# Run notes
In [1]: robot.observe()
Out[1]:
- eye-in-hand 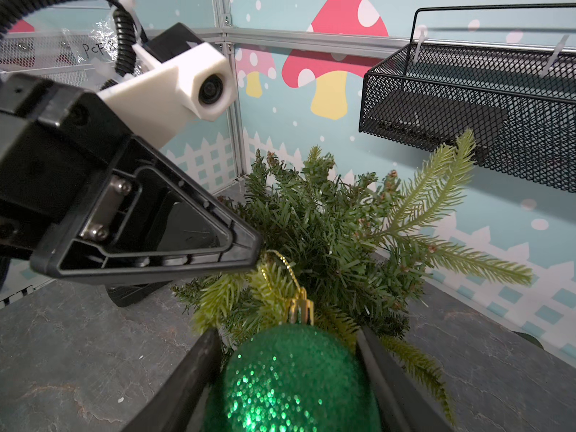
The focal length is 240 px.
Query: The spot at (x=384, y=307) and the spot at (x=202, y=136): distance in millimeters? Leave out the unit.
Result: 782
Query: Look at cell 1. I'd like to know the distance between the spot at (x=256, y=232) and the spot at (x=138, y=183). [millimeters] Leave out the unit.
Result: 64
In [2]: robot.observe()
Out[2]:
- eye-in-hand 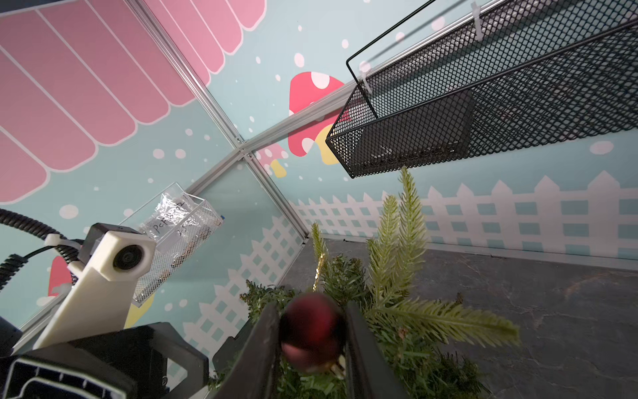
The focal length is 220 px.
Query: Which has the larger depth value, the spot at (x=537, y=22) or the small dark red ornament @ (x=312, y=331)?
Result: spot at (x=537, y=22)
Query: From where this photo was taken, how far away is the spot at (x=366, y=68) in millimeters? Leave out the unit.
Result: 421
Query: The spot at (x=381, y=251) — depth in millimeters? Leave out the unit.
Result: 183
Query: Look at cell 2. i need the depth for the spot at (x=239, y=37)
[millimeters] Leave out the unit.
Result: 556
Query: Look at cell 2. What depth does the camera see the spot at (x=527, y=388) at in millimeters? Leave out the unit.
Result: 324
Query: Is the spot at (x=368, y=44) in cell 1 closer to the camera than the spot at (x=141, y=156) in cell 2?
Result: yep
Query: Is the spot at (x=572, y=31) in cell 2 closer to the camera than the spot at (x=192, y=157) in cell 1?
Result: yep
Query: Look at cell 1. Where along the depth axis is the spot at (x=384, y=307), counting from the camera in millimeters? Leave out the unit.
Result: 172
